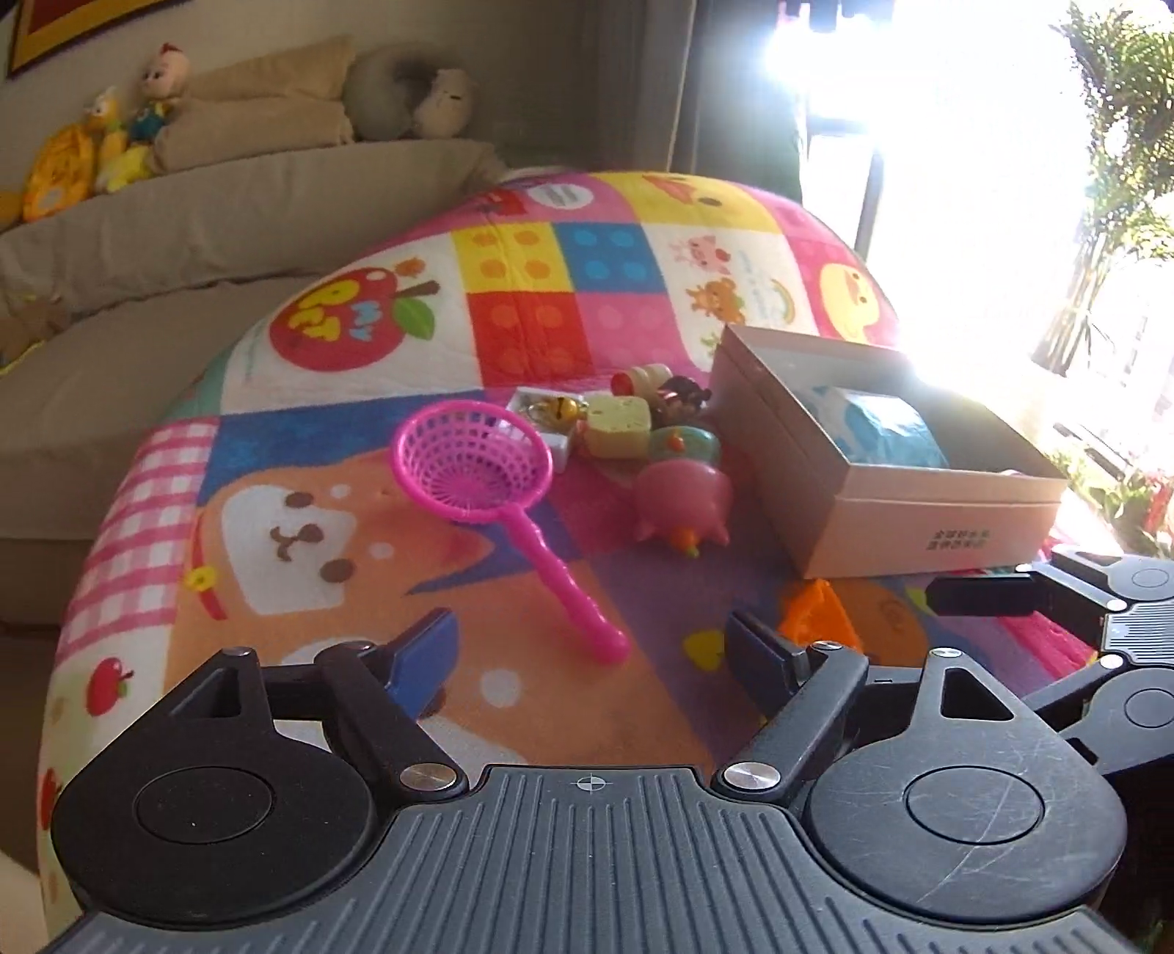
What distance separates the pink rounded pig-like toy at pixel (683, 505) from the pale yellow block toy at pixel (619, 425)? 3.1 inches
Could you tell me the width of the pink rounded pig-like toy at pixel (683, 505)? 2.0 inches
Which one is less deep in the scene, the gold bell or the teal toy at pixel (687, 444)? the teal toy
Estimate the distance between the camera and the pale yellow block toy at pixel (619, 425). 12.6 inches
